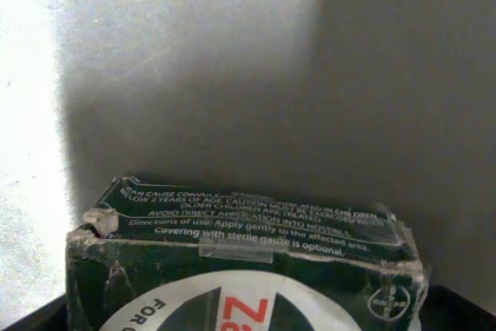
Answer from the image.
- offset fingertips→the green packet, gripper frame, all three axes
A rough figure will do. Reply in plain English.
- Roughly 0 centimeters to the left, 3 centimeters up and 2 centimeters back.
